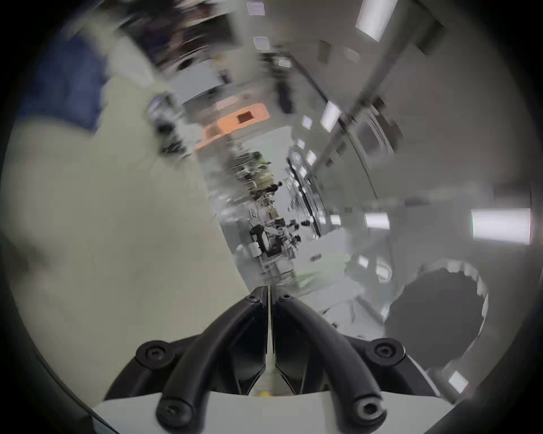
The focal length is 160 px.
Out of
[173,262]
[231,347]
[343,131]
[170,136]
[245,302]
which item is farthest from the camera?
[343,131]

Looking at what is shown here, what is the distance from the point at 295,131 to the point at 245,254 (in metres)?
5.965

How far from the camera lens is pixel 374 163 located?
9.739 ft

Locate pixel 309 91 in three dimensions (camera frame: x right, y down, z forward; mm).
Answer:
(1618, -5412, 5387)

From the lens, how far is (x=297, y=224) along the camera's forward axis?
3969 mm

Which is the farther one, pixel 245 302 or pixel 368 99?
pixel 368 99

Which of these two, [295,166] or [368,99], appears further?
[295,166]

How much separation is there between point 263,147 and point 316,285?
588.0 centimetres

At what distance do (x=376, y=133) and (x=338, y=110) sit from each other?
1565 millimetres

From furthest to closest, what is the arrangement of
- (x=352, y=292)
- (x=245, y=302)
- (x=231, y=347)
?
1. (x=352, y=292)
2. (x=245, y=302)
3. (x=231, y=347)

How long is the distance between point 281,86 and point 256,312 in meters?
7.965

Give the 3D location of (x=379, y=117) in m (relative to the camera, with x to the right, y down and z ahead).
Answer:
(2.116, -1.959, 2.292)

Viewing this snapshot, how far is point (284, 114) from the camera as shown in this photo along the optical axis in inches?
243.59

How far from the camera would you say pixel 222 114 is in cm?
600.2

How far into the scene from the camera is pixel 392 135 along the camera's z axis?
7.616 ft

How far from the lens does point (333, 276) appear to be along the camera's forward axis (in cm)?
361.9

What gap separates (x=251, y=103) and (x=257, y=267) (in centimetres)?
672.1

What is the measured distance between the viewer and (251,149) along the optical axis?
6.627 metres

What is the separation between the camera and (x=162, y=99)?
1.671 feet

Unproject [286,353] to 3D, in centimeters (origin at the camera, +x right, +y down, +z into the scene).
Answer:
(0.9, 8.0, 7.2)

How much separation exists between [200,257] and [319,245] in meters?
5.670

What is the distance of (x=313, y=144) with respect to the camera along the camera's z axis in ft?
22.037
